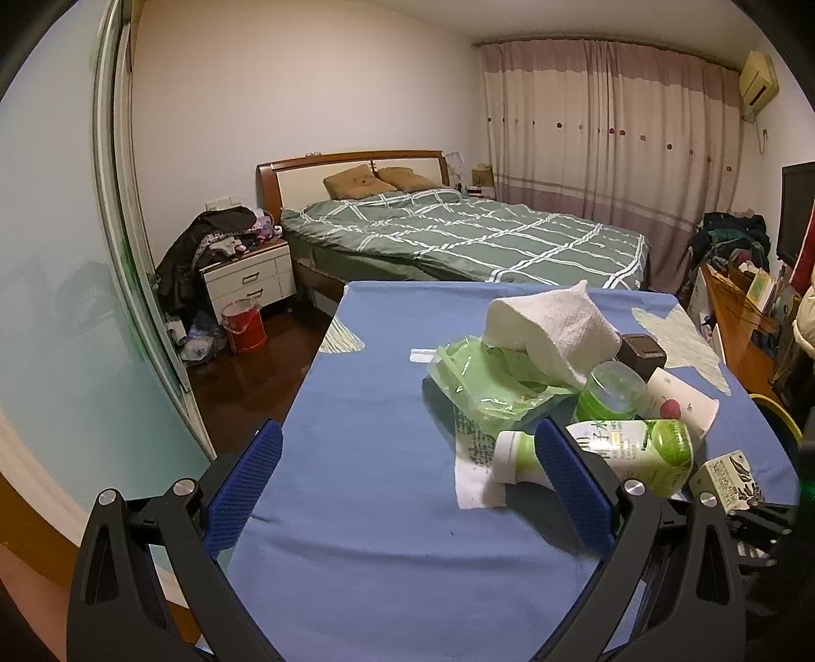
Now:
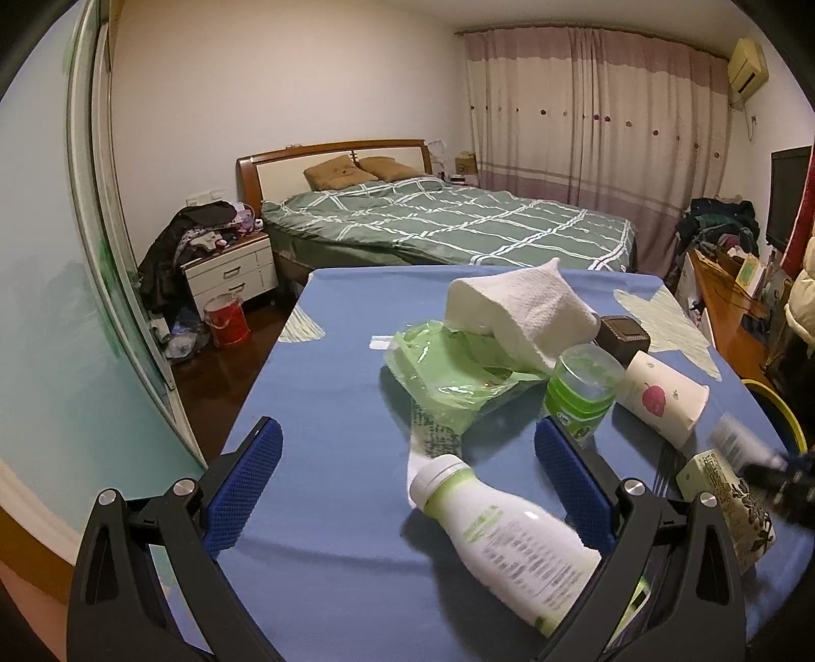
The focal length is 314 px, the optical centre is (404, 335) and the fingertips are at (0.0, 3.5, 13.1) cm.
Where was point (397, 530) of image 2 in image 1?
[443, 530]
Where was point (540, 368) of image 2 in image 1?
[570, 382]
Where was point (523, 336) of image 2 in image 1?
[557, 354]
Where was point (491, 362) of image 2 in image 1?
[524, 376]
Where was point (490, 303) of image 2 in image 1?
[528, 322]
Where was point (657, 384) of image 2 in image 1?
[673, 397]
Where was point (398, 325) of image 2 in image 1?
[438, 340]
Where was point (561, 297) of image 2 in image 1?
[590, 317]
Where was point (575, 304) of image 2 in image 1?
[602, 324]
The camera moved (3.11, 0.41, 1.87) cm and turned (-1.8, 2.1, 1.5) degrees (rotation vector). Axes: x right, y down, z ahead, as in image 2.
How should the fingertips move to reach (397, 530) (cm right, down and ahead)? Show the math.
In image 1: (443, 530)
Lens distortion: too large to triangulate
Depth by eye ≈ 17.5 cm
Right of the camera ≈ -0.5 cm
Down from the camera ≈ 12.6 cm
Offset = (right, down, depth) - fingertips = (-0.5, 12.6, 17.5) - (0.0, 3.5, 13.1) = (-0.5, 9.1, 4.4) cm
Between the fingers? no
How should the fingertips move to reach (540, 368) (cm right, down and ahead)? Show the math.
In image 1: (570, 382)
Lens distortion: too large to triangulate
Depth by eye ≈ 25.0 cm
Right of the camera ≈ 11.6 cm
Down from the camera ≈ 2.8 cm
Offset = (right, down, depth) - fingertips = (11.6, 2.8, 25.0) - (0.0, 3.5, 13.1) = (11.6, -0.7, 11.9) cm
Between the fingers? no
